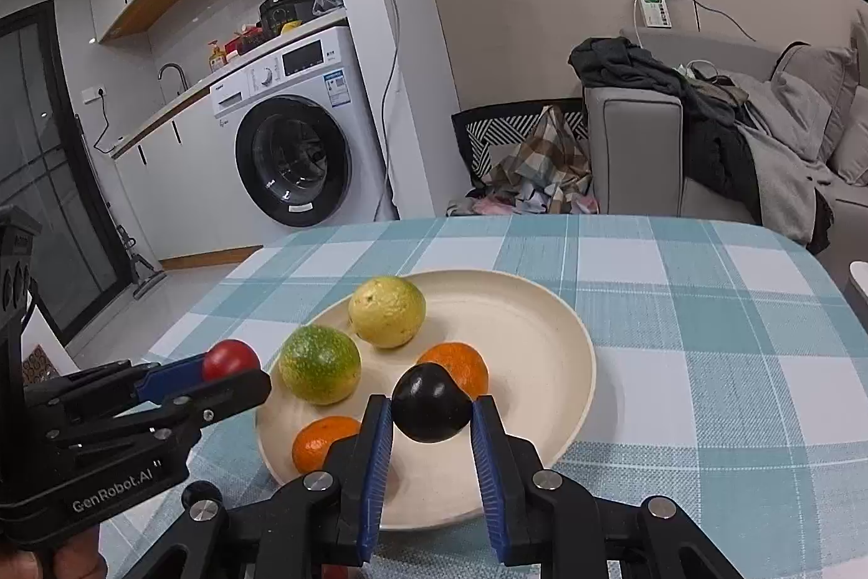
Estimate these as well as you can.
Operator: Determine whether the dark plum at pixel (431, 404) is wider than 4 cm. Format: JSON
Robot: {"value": false}
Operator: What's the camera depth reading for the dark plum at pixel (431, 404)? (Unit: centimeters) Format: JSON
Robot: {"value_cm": 11.5}
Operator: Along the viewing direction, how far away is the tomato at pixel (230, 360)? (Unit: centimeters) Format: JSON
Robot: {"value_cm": 16.8}
